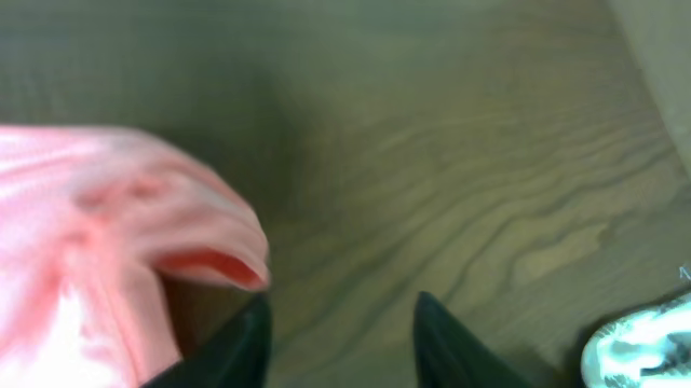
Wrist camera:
In the image from the wrist camera, what shift lines the gripper up on the pink fabric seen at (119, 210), in m?
left by 0.087, up by 0.008

would 0.1 meters of forward travel leave the gripper short of the pink fabric
Write 1 for yes and 0 for no.
0

